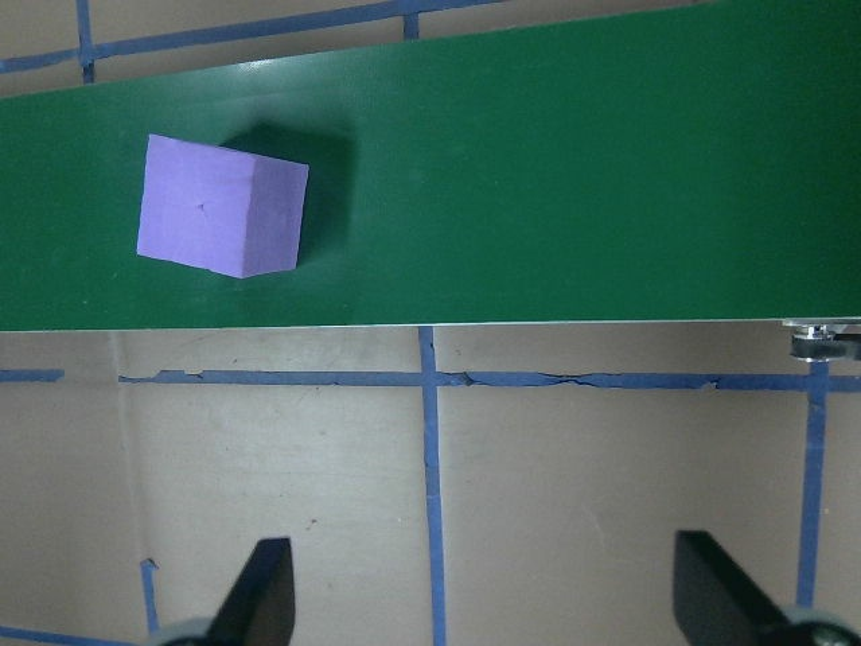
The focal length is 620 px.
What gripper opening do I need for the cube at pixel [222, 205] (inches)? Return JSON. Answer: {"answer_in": 3.2}
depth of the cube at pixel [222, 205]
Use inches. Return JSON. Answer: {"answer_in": 12.1}
